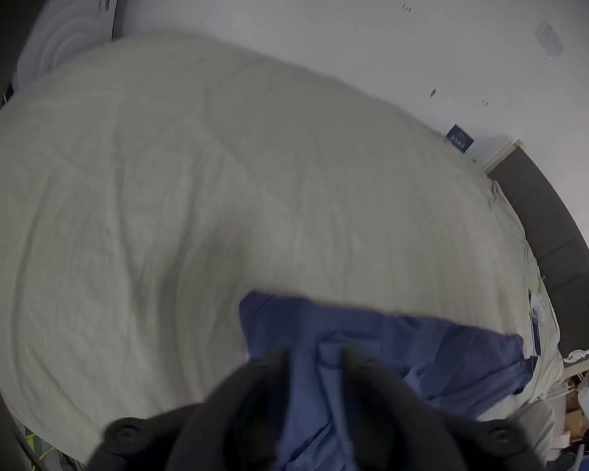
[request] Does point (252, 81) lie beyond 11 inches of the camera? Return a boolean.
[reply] True
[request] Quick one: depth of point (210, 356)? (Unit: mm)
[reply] Estimated at 168 millimetres.
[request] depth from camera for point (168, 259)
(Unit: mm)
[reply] Around 200 millimetres.
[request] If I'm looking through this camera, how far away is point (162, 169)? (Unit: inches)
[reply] Maybe 9.9 inches.
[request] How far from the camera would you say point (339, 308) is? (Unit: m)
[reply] Point (339, 308) sits about 0.235 metres away.
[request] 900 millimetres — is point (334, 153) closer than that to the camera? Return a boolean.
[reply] True
